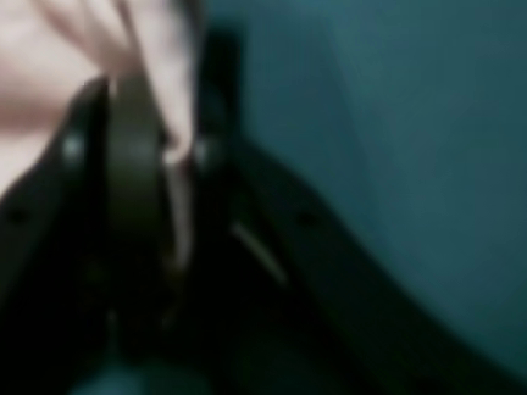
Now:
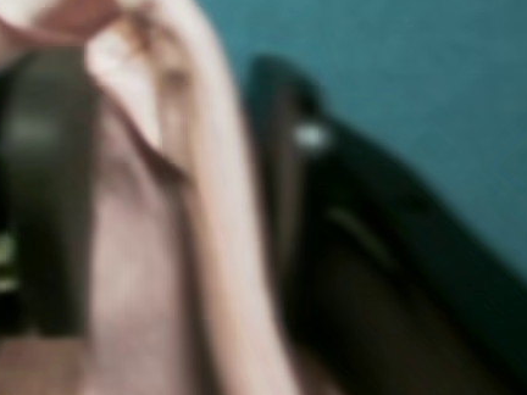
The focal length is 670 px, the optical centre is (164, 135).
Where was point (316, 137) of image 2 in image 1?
on the gripper
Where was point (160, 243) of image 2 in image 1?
out of view
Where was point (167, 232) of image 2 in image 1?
out of view
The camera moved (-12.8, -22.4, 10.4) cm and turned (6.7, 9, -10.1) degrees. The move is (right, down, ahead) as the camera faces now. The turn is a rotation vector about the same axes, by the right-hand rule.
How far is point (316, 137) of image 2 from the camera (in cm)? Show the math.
Match in image 1: it moves with the camera, so can't triangulate
Depth ≈ 8.8 cm
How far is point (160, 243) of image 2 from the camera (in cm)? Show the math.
Match in image 1: out of view, so can't triangulate
Depth ≈ 10.5 cm
